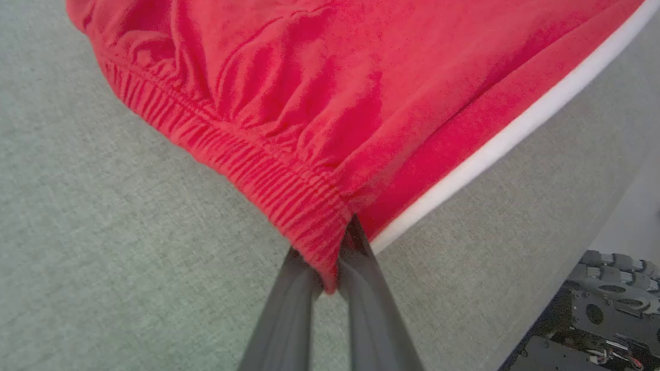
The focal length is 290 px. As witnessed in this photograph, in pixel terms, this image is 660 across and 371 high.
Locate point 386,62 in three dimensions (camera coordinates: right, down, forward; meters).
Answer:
(0.034, -0.076, 0.179)

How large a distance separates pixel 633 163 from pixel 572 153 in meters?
0.063

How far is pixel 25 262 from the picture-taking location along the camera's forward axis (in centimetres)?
11.5

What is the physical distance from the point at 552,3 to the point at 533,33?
0.039 meters

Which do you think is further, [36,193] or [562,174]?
[562,174]

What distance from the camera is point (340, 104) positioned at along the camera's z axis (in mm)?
153

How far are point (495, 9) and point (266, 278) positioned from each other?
0.220m

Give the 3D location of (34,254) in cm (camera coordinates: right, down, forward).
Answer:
(-12.2, 2.8, 11.7)

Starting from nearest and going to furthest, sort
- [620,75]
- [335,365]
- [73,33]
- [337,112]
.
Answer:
[335,365]
[337,112]
[73,33]
[620,75]

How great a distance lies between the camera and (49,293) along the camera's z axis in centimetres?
11.3

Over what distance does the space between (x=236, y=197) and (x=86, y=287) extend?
0.069 m

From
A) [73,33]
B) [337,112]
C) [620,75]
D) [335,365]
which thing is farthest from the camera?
[620,75]

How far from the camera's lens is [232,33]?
16.2 centimetres

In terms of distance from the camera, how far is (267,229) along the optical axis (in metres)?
0.138

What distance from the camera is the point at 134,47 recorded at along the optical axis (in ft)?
0.495

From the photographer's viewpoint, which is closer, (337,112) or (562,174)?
(337,112)

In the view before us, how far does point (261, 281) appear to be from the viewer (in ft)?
0.421

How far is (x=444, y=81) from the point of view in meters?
0.152

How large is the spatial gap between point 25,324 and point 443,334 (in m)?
0.176

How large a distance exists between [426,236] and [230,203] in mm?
100

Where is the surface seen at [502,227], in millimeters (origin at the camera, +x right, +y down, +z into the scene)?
(98, 24, 161)

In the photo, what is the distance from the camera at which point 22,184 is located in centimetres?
12.7

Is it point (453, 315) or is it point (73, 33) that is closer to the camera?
point (453, 315)
